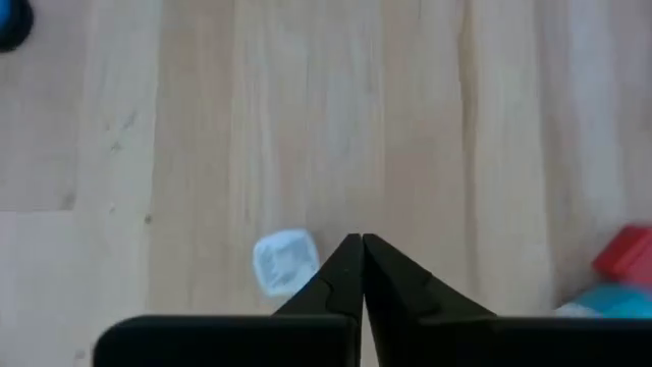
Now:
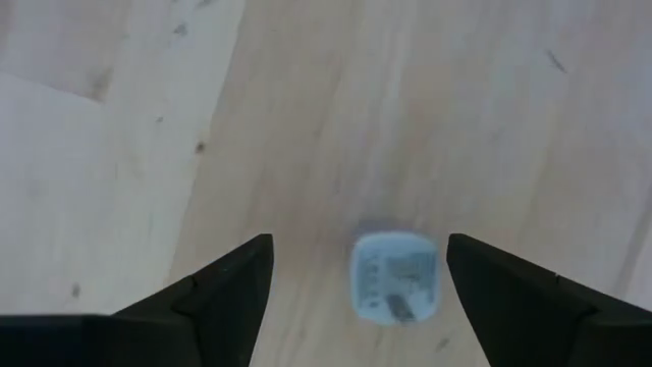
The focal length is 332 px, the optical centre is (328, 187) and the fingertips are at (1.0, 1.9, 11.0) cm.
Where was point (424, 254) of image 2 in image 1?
[299, 239]
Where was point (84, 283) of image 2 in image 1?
[85, 347]
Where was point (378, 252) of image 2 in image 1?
[268, 247]
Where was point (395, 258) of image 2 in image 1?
[281, 247]
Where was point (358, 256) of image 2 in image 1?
[256, 254]
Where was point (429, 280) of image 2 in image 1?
[307, 255]
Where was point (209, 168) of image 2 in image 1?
[157, 230]
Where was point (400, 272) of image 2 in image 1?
[287, 256]
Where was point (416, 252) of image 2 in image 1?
[293, 239]
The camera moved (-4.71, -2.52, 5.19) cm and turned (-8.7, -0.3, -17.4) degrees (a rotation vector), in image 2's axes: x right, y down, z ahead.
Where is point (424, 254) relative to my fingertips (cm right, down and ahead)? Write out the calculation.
In image 1: (299, 239)
Lens distortion: small
With the camera's turn undone = (299, 239) rotated by (8.7, 0.3, 17.4) degrees = (294, 178)
Parallax in x = 294 − 424 = -130 px
Pixels from centre = 294 − 328 = -34 px
Depth = (focal length × move right − pixels from centre × move ahead) / parallax = (332 × (-4.71) − (-34) × 5.19) / (-130) = (-1563.72 − (-176.46)) / (-130) = -1387.26 / (-130) = 10.7 cm
Right of the camera = (x − centre x) × depth / focal length = (424 − 328) × 10.7 / 332 = 3.1 cm
Down from the camera = (y − centre y) × depth / focal length = (254 − 187) × 10.7 / 332 = 2.2 cm
From the fingertips = (right, down, depth) − fingertips = (3.1, 2.2, 10.7) − (1.0, 1.9, 11.0) = (2.1, 0.3, -0.3) cm
Would closing now pinch that exact spot? maybe
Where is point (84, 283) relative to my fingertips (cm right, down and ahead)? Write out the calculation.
In image 1: (85, 347)
Lens distortion: small
With the camera's turn undone = (85, 347) rotated by (8.7, 0.3, 17.4) degrees = (70, 215)
Parallax in y = 215 − 283 = -68 px
Pixels from centre = 215 − 187 = 28 px
Depth = (focal length × move down − pixels from centre × move ahead) / parallax = (332 × (-2.52) − 28 × 5.19) / (-68) = (-836.64 − 145.32) / (-68) = -981.96 / (-68) = 14.4 cm
Right of the camera ≈ -10.8 cm
Down from the camera ≈ 4.3 cm
From the fingertips = (right, down, depth) − fingertips = (-10.8, 4.3, 14.4) − (1.0, 1.9, 11.0) = (-11.8, 2.4, 3.4) cm
Would closing now pinch that exact spot? no
